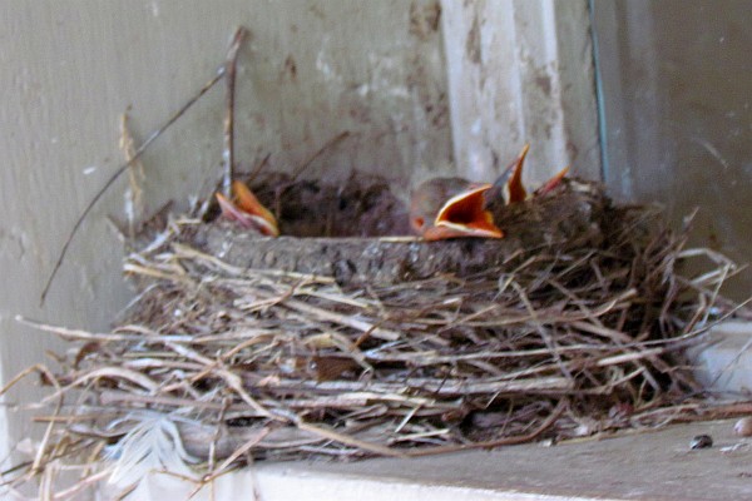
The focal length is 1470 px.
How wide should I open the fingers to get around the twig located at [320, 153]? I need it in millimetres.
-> 2 millimetres
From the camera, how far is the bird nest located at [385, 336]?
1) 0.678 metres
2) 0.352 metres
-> 2) 0.352 metres
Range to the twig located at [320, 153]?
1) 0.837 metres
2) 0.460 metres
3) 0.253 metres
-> 2) 0.460 metres
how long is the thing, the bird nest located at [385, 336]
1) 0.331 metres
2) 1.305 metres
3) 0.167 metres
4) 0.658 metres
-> 3) 0.167 metres
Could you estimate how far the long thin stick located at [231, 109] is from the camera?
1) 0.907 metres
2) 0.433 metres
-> 2) 0.433 metres
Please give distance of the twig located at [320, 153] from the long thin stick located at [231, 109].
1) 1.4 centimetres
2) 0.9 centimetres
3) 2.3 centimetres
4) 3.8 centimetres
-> 4) 3.8 centimetres
